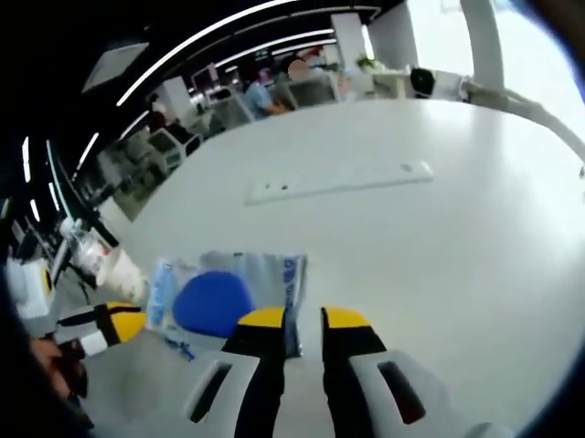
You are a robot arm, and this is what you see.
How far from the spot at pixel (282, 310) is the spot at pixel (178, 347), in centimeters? ~15.7 cm.
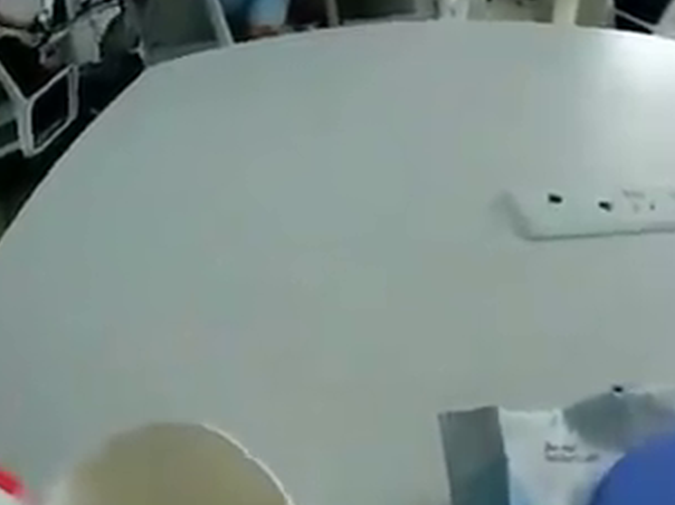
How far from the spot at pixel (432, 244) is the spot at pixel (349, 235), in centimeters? ~4.9 cm.
